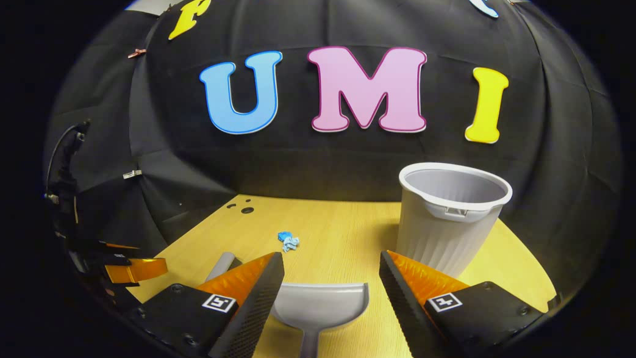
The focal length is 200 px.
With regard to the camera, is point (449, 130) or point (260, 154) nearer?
point (449, 130)

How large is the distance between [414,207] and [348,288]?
9.92 inches

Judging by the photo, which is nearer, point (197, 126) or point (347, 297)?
point (347, 297)

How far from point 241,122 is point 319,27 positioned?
45.4cm

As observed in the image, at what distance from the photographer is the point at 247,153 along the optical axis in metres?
0.70

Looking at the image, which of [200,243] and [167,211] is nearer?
[200,243]

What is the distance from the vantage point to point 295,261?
46.8 cm

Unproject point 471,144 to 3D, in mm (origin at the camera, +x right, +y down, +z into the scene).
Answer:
(503, -124, 485)

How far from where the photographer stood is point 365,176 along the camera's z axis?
2.146ft

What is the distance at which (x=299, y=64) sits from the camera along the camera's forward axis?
50.7 cm

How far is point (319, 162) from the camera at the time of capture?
0.66 metres

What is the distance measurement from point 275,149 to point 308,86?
0.887 ft

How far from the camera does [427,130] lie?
0.51 metres

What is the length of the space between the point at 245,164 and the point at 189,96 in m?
0.42

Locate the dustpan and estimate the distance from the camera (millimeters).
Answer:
(319, 310), 306 millimeters

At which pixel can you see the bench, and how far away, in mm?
[352, 233], 563 mm

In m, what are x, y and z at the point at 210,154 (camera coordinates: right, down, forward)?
(-0.462, -0.113, 0.741)

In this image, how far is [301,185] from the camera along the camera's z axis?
2.403ft

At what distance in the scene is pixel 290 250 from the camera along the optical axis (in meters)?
0.51
